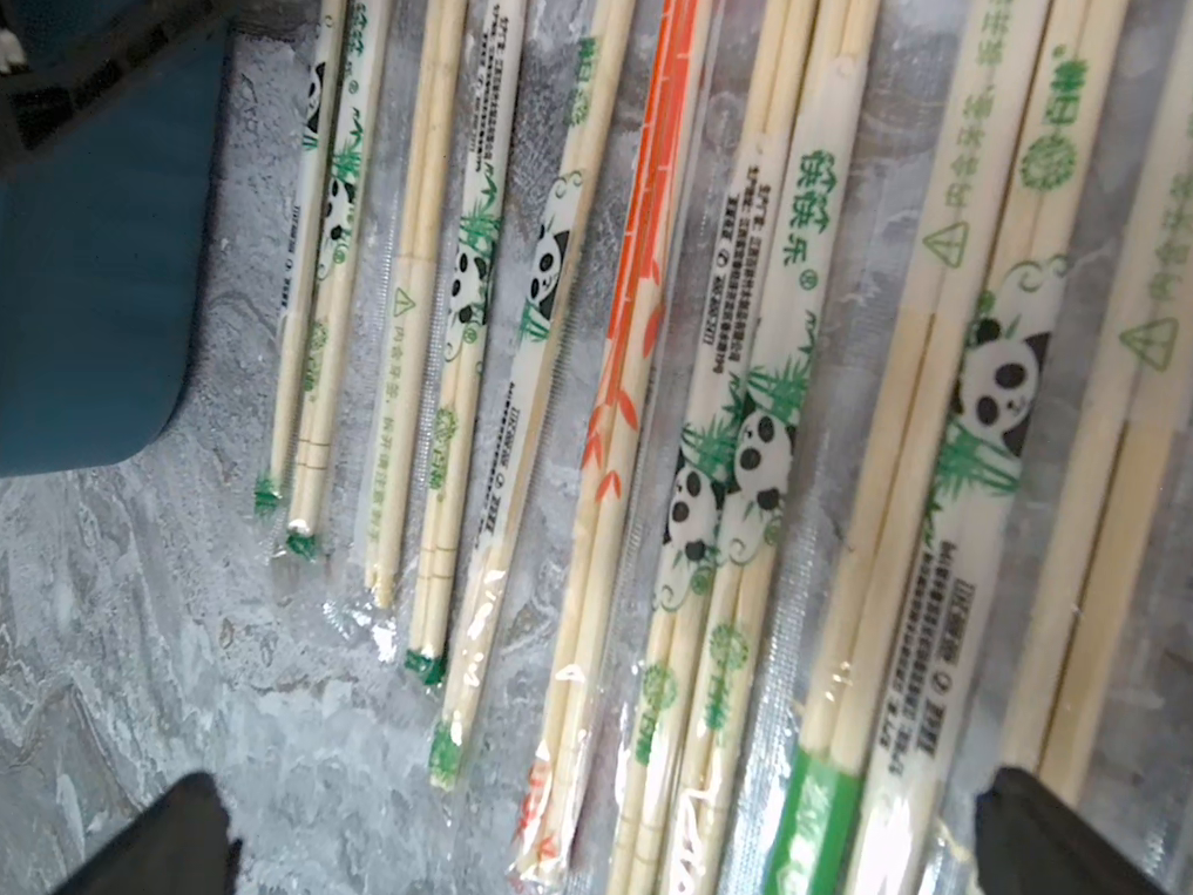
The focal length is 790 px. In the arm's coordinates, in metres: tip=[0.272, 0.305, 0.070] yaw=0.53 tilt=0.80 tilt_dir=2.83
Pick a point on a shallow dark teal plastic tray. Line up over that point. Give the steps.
Shallow dark teal plastic tray: pixel (1, 309)
Spot straight below the gripper: (796, 706)
Gap right in the image ≈ -0.180 m
Gap up in the image ≈ 0.074 m
Image right, in the arm's axes = (cos(yaw), sin(yaw)) = (cos(0.53), sin(0.53)) = (0.863, 0.506)
Image up, in the arm's axes = (-sin(yaw), cos(yaw)) = (-0.506, 0.863)
Move = gap right * image right + gap up * image up = -0.180 * (0.863, 0.506) + 0.074 * (-0.506, 0.863) = (-0.193, -0.027) m
Target = tip + move = (0.272, 0.305) + (-0.193, -0.027) = (0.079, 0.278) m
Distance to move = sqrt((-0.193)^2 + (-0.027)^2) = 0.195 m
Lined up to begin with (within 0.02 m)? 0.195 >= 0.02, so no
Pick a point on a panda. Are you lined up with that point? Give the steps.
Panda: pixel (1002, 363)
Spot straight below the gripper: (796, 706)
Gap right in the image ≈ 0.036 m
Gap up in the image ≈ 0.055 m
Image right, in the arm's axes = (cos(yaw), sin(yaw)) = (cos(0.53), sin(0.53)) = (0.863, 0.506)
Image up, in the arm's axes = (-sin(yaw), cos(yaw)) = (-0.506, 0.863)
Move = gap right * image right + gap up * image up = 0.036 * (0.863, 0.506) + 0.055 * (-0.506, 0.863) = (0.003, 0.066) m
Target = tip + move = (0.272, 0.305) + (0.003, 0.066) = (0.275, 0.371) m
Distance to move = sqrt(0.003^2 + 0.066^2) = 0.066 m
Lined up (within 0.02 m)? 0.066 >= 0.02, so no
